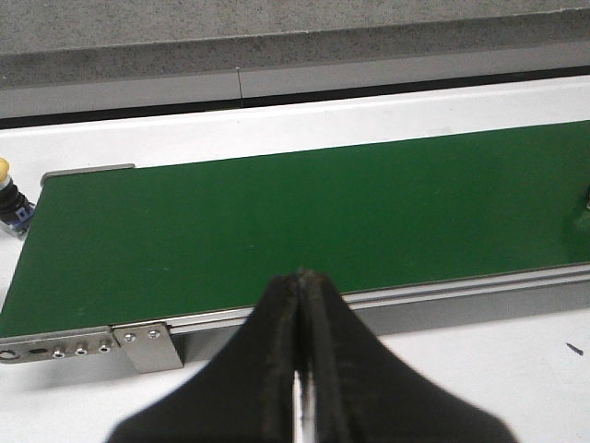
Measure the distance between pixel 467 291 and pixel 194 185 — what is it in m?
0.227

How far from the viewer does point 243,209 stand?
1.181ft

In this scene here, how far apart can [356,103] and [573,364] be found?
13.95 inches

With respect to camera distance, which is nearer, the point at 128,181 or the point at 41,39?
the point at 128,181

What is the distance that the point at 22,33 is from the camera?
49.1 cm

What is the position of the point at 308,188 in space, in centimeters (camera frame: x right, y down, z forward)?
(1.0, -1.0, 37.4)

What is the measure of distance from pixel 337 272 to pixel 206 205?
12.2 cm

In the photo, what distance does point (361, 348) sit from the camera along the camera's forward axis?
78 millimetres

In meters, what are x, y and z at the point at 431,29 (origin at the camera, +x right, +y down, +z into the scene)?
(0.154, -0.193, 0.514)

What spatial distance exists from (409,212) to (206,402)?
307mm

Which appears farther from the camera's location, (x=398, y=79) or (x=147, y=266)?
(x=398, y=79)

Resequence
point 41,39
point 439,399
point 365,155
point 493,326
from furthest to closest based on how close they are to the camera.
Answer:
1. point 41,39
2. point 365,155
3. point 493,326
4. point 439,399

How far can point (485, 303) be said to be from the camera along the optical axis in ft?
1.227

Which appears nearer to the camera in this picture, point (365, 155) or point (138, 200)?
point (138, 200)

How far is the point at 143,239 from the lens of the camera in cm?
34.2

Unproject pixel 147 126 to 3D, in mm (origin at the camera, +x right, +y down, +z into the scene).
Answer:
(-176, -88, 537)

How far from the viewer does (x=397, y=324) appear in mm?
363

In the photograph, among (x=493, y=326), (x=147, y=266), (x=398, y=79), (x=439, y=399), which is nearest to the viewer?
(x=439, y=399)

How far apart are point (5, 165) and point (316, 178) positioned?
10.54 inches

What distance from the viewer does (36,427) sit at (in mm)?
316

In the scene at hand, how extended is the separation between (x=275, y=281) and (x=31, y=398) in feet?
1.036

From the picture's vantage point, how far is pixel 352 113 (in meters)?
0.549

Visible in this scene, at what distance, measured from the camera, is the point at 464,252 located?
1.066 feet
